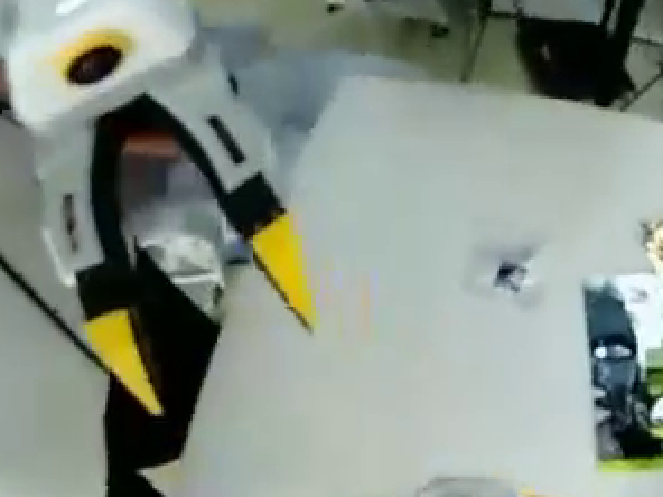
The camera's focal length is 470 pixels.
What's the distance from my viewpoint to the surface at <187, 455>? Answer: 13.3 in
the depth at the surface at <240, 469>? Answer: 12.7 in
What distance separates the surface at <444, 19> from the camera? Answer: 65.6 in
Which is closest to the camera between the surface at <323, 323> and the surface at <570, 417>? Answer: The surface at <570, 417>
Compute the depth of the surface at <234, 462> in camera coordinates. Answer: 12.9 in
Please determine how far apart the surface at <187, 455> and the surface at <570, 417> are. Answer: 11.6 in
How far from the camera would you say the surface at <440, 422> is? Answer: 12.1 in
